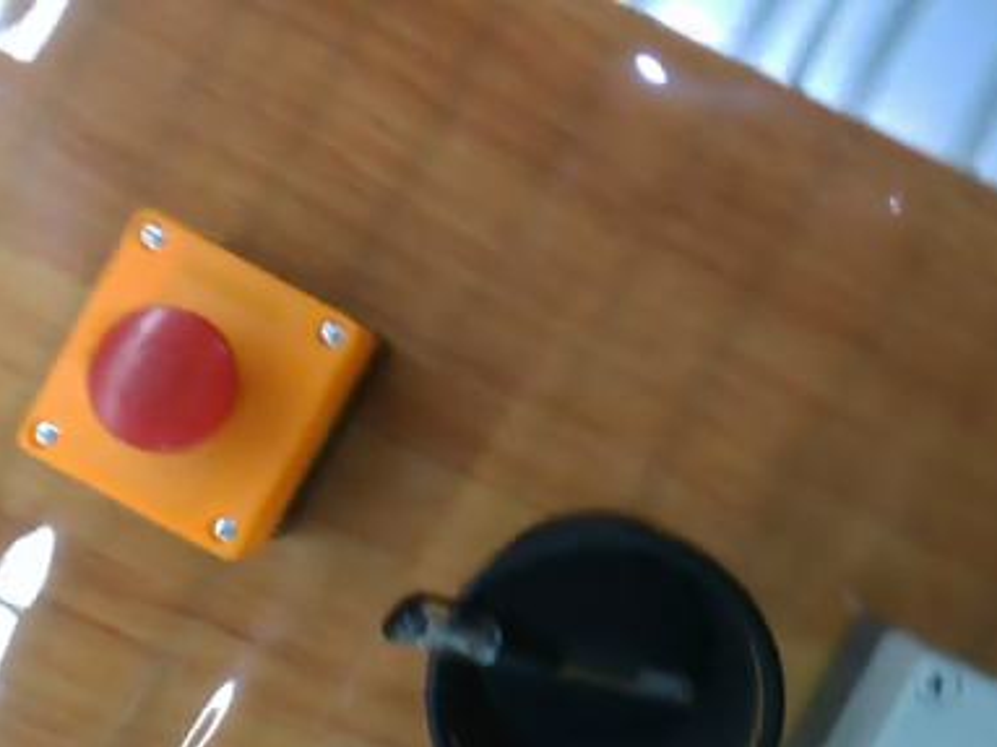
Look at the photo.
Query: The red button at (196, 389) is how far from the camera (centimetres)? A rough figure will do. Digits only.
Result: 31
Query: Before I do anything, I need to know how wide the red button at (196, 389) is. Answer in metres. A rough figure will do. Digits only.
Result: 0.04
